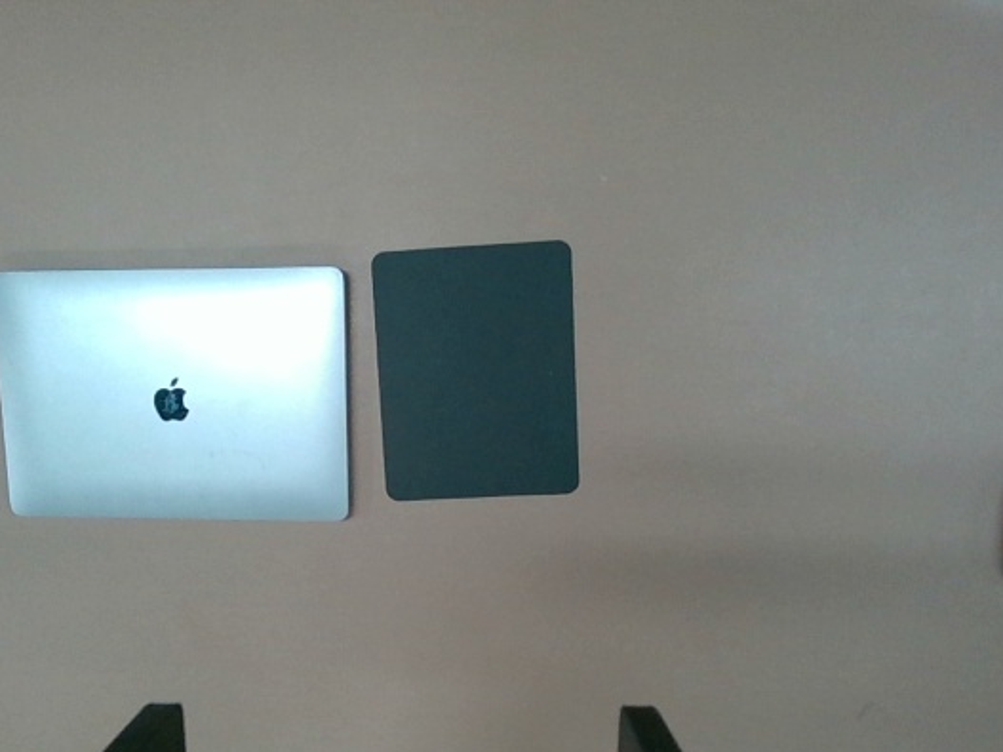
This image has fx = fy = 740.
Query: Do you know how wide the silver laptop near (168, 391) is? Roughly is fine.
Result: 21 centimetres wide.
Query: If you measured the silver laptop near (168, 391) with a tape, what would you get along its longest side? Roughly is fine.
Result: My estimate is 30 centimetres.
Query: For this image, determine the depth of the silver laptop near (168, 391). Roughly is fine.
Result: Roughly 63 centimetres from the viewpoint.
